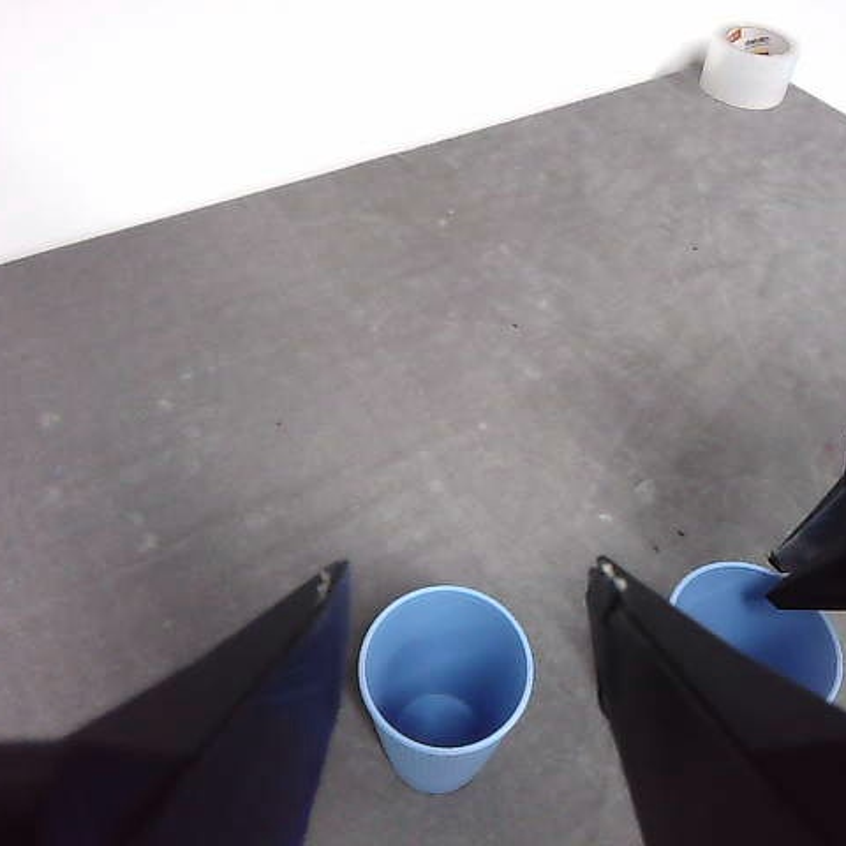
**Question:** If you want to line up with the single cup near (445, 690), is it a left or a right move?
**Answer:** left

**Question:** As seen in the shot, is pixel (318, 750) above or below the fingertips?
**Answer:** below

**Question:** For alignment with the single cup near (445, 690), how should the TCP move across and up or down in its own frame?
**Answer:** left: 0.6 in, down: 9.7 in

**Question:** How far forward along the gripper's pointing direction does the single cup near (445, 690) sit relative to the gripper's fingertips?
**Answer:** 11.0 in

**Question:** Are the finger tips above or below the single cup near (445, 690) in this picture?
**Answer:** above

